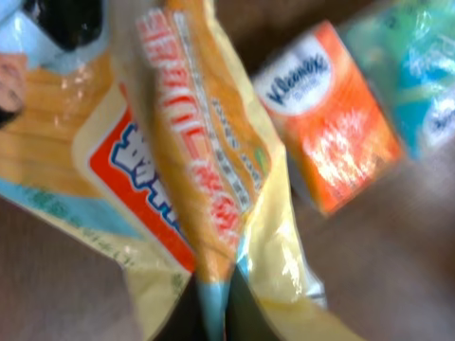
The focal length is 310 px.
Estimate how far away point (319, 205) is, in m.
0.148
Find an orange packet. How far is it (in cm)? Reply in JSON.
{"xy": [312, 90], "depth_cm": 13.2}
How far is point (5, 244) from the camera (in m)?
0.164
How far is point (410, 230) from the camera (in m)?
0.193
